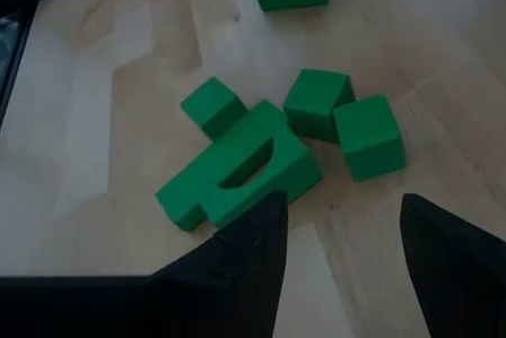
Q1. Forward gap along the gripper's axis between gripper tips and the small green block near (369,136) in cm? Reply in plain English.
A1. Only counting the approach direction, the small green block near (369,136) is forward of the fingertip plane by 7.6 centimeters.

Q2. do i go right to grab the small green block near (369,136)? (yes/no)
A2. yes

